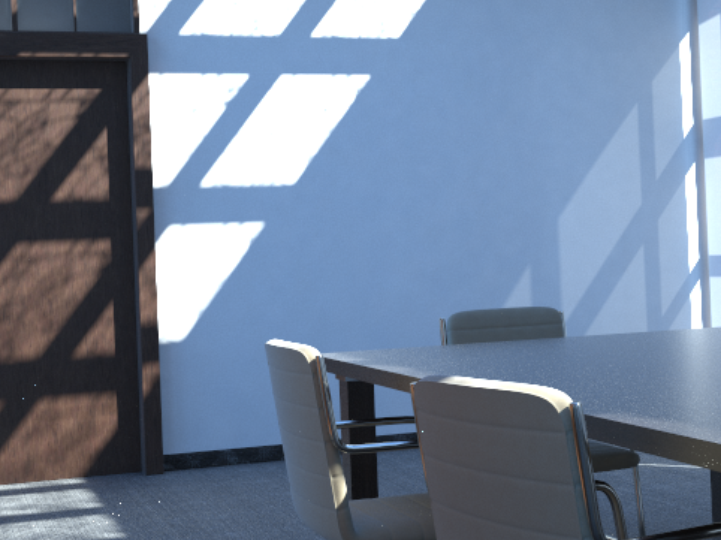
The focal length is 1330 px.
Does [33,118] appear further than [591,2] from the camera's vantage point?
No

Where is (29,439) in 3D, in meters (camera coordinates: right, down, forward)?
(-1.80, 0.92, 7.29)

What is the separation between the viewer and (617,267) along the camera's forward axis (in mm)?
8336

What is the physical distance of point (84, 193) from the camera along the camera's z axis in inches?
291

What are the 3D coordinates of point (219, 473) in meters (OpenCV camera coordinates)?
(-0.77, 1.11, 7.31)

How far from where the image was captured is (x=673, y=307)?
8.46m

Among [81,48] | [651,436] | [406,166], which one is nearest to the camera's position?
[651,436]

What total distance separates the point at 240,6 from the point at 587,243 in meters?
2.60

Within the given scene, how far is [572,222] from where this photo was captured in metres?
8.24

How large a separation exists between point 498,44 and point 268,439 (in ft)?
9.07

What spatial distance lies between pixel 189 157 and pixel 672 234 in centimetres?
315

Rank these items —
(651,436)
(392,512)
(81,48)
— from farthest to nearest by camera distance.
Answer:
(81,48)
(392,512)
(651,436)

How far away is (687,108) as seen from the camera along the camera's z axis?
335 inches

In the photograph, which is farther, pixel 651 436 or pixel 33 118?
pixel 33 118

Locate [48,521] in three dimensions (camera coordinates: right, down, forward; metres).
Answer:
(-1.43, 1.15, 6.17)

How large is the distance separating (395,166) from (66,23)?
6.74ft

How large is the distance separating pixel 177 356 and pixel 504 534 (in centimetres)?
514

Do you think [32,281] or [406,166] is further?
[406,166]

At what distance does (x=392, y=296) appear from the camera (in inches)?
310

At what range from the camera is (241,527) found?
19.1 ft

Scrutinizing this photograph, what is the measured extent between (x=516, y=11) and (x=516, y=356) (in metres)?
4.22

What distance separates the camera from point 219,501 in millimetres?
6459

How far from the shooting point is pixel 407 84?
7905 mm
